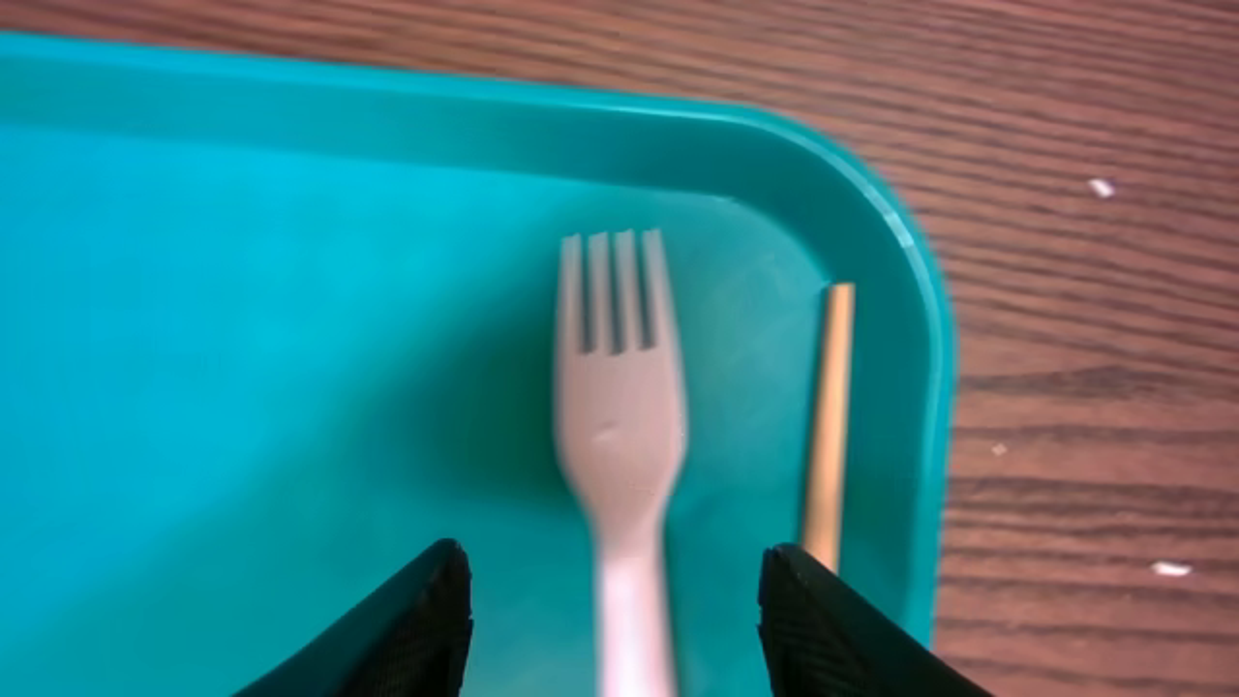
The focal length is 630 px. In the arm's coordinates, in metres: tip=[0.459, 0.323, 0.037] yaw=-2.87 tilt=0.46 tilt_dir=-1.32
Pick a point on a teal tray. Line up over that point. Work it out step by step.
Teal tray: at (285, 221)
Spot straight below the gripper: (612, 519)
Offset right in the image ≈ -0.072 m
Offset up in the image ≈ 0.063 m
Image right, in the arm's axes = (cos(yaw), sin(yaw)) = (cos(-2.87), sin(-2.87)) = (-0.963, -0.268)
Image up, in the arm's axes = (-sin(yaw), cos(yaw)) = (0.268, -0.963)
Move = offset right · image right + offset up · image up = -0.072 · (-0.963, -0.268) + 0.063 · (0.268, -0.963) = (0.086, -0.041) m
Goal = tip + move = (0.459, 0.323) + (0.086, -0.041) = (0.545, 0.282) m
Length of the move = √(0.086² + (-0.041)²) = 0.095 m
Lined up before the move (within 0.02 m)? 0.095 ≥ 0.02, so no
